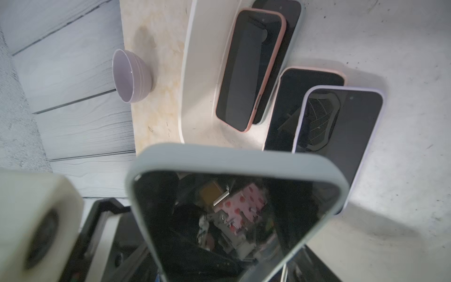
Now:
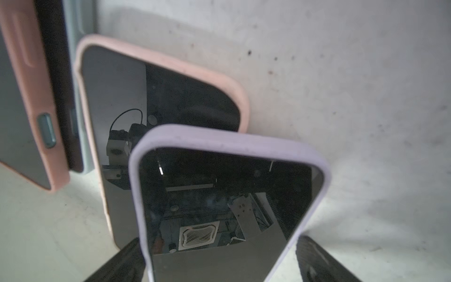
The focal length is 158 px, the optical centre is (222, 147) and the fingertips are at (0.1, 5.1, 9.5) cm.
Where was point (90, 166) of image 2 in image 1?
[265, 116]
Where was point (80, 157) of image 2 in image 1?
[262, 111]
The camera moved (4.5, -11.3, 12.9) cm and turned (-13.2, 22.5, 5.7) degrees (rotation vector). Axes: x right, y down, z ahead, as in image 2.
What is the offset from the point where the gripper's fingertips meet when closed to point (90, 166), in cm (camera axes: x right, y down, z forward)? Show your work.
In image 1: (265, 116)
Lens distortion: small
With the camera's turn undone = (265, 116) rotated by (13.2, -22.5, -5.7) degrees = (197, 75)
Shift in x = 197 - 90 = 107 px
Pixels from centre = 197 - 222 = -25 px
Depth = (focal length * move right - pixels from centre * move ahead) / shift = (158 * 4.5 - (-25) * 12.9) / 107 = (711 - (-322.5)) / 107 = 1033.5 / 107 = 9.7 cm
Right of the camera = (x - centre x) * depth / focal length = (90 - 222) * 9.7 / 158 = -8.1 cm
Down from the camera = (y - centre y) * depth / focal length = (166 - 147) * 9.7 / 158 = 1.2 cm
Offset = (right, down, depth) - fingertips = (-8.1, 1.2, 9.7) - (0.1, 5.1, 9.5) = (-8.2, -3.9, 0.2) cm
Between the fingers? no
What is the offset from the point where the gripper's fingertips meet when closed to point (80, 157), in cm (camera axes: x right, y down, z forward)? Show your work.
In image 1: (262, 111)
Lens distortion: small
With the camera's turn undone = (262, 111) rotated by (13.2, -22.5, -5.7) degrees = (194, 69)
Shift in x = 194 - 80 = 114 px
Pixels from centre = 194 - 222 = -28 px
Depth = (focal length * move right - pixels from centre * move ahead) / shift = (158 * 4.5 - (-28) * 12.9) / 114 = (711 - (-361.2)) / 114 = 1072.2 / 114 = 9.4 cm
Right of the camera = (x - centre x) * depth / focal length = (80 - 222) * 9.4 / 158 = -8.4 cm
Down from the camera = (y - centre y) * depth / focal length = (157 - 147) * 9.4 / 158 = 0.6 cm
Offset = (right, down, depth) - fingertips = (-8.4, 0.6, 9.4) - (0.1, 5.1, 9.5) = (-8.5, -4.5, -0.1) cm
Between the fingers? no
